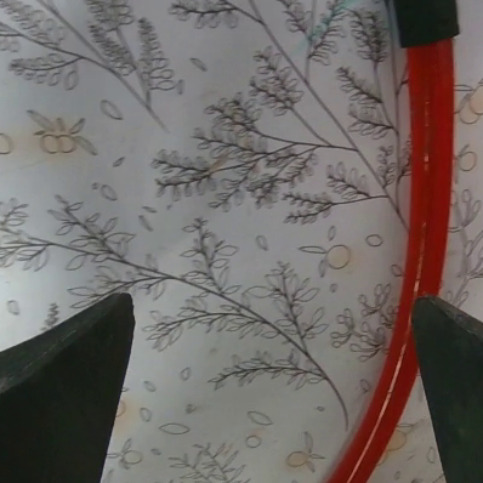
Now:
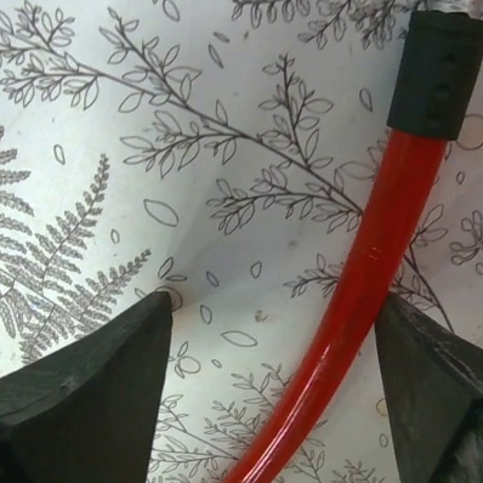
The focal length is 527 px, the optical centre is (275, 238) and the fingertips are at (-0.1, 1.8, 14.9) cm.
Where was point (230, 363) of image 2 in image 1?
[167, 449]
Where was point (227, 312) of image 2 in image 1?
[163, 410]
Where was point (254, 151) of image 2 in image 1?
[179, 287]
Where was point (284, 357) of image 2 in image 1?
[211, 436]
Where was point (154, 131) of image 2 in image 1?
[97, 281]
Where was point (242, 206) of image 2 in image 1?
[171, 329]
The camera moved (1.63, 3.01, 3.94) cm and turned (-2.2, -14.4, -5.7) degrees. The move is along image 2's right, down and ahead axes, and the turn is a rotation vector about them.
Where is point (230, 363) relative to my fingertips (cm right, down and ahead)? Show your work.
Same point in image 1: (167, 449)
Lens distortion: small
Without the rotation = (167, 449) rotated by (2.2, 14.4, 5.7) degrees = (283, 416)
Disparity in x = 283 - 230 = 53 px
Pixels from centre = 283 - 275 = 8 px
Depth = (focal length × move right - pixels from centre × move ahead) / disparity = (527 × 1.63 - 8 × 3.94) / 53 = (859.01 - 31.52) / 53 = 827.49 / 53 = 15.6 cm
Right of the camera = (x - centre x) × depth / focal length = (230 - 275) × 15.6 / 527 = -1.3 cm
Down from the camera = (y - centre y) × depth / focal length = (363 - 238) × 15.6 / 527 = 3.7 cm
Offset = (right, down, depth) - fingertips = (-1.3, 3.7, 15.6) - (-0.1, 1.8, 14.9) = (-1.2, 1.9, 0.7) cm
Between the fingers? maybe
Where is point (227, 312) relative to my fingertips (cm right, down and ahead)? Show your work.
Same point in image 1: (163, 410)
Lens distortion: small
Without the rotation = (163, 410) rotated by (2.2, 14.4, 5.7) degrees = (283, 379)
Disparity in y = 379 - 312 = 67 px
Pixels from centre = 379 - 238 = 141 px
Depth = (focal length × move down - pixels from centre × move ahead) / disparity = (527 × 3.01 - 141 × 3.94) / 67 = (1586.27 - 555.54) / 67 = 1030.73 / 67 = 15.4 cm
Right of the camera = (x - centre x) × depth / focal length = (227 - 275) × 15.4 / 527 = -1.4 cm
Down from the camera = (y - centre y) × depth / focal length = (312 - 238) × 15.4 / 527 = 2.2 cm
Offset = (right, down, depth) - fingertips = (-1.4, 2.2, 15.4) - (-0.1, 1.8, 14.9) = (-1.3, 0.4, 0.5) cm
Between the fingers? yes
